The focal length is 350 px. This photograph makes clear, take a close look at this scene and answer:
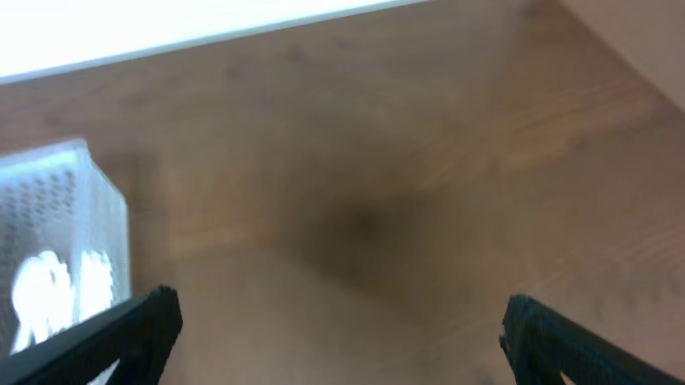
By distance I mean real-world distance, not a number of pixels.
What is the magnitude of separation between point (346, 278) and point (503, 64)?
38.5cm

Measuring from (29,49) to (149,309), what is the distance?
0.564 m

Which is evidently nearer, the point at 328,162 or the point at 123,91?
the point at 328,162

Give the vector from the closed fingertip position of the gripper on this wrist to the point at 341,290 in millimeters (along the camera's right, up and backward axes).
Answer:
(3, -62, -243)

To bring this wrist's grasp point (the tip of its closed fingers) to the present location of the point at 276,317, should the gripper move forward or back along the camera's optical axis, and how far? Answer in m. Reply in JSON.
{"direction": "forward", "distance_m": 0.232}

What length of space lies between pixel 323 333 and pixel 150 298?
257mm

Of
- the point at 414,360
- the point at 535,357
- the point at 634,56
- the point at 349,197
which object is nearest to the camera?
the point at 535,357

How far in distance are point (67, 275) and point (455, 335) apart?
0.378m

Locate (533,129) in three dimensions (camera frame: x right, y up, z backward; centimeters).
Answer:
(24.5, 7.7, -43.5)

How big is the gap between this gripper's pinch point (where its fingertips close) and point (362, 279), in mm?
255

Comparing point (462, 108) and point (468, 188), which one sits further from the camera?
point (462, 108)

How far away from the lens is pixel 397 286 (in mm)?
340

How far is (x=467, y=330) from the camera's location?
318mm

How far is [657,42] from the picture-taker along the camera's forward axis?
0.466 metres

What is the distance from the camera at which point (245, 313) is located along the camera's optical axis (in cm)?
32.9

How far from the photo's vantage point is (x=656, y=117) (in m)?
0.442

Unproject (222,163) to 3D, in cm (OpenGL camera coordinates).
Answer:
(-14.1, 3.4, -41.7)

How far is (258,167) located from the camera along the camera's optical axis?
0.413m

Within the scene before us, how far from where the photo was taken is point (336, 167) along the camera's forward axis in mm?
411

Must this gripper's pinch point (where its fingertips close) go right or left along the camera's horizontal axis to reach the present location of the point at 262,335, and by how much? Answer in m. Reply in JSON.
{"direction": "left", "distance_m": 0.070}

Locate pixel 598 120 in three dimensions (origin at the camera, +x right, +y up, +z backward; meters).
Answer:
(0.333, 0.091, -0.441)

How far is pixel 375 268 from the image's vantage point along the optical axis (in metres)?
0.349

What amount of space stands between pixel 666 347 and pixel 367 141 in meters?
0.347

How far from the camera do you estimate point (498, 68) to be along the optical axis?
0.492m

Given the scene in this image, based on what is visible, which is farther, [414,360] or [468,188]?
[468,188]

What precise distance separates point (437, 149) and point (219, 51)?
35.0cm

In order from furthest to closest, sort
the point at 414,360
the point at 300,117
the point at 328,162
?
the point at 300,117
the point at 328,162
the point at 414,360
